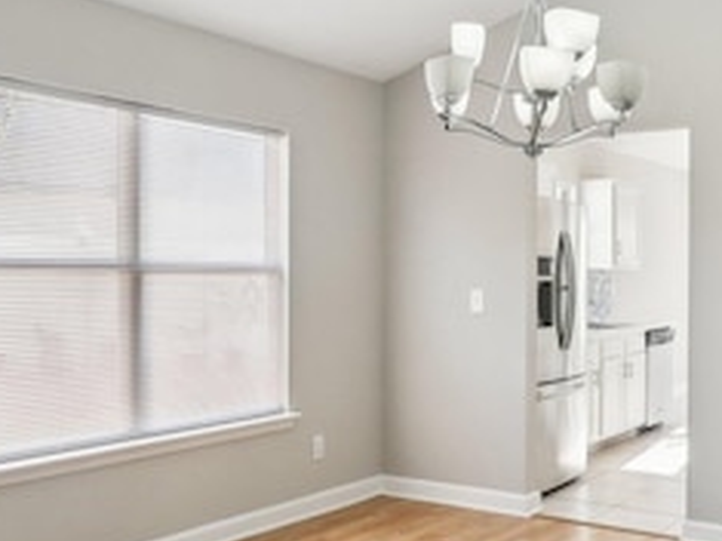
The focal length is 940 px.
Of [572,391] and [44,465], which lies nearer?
[44,465]

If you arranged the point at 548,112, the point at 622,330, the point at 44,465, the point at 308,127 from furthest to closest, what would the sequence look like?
the point at 622,330, the point at 308,127, the point at 44,465, the point at 548,112

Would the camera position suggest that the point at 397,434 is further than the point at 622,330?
No

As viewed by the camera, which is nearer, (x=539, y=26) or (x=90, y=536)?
(x=539, y=26)

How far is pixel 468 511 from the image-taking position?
522 centimetres

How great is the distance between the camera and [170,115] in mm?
4437

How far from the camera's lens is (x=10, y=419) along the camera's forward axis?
12.6 ft

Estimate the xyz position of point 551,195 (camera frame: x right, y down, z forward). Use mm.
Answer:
(1125, -440, 5394)

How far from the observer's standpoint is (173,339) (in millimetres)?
4490

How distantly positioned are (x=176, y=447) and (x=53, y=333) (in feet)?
2.64

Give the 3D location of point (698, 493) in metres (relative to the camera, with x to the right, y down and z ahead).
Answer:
(1.67, 1.10, 4.46)

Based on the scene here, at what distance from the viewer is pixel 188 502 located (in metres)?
4.51

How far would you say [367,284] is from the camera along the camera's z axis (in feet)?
18.2

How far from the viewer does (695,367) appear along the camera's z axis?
14.7 ft

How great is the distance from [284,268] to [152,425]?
3.60ft

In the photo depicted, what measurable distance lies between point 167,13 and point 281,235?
4.20ft

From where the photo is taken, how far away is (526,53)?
274cm

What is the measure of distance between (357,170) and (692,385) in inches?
88.1

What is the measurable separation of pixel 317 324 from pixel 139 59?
173cm

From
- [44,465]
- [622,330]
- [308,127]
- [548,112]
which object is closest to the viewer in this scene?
[548,112]

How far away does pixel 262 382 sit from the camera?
4972 millimetres

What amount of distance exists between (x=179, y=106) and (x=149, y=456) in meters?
1.60

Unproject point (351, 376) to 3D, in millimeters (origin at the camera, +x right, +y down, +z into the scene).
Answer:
(-38, 616, 5461)
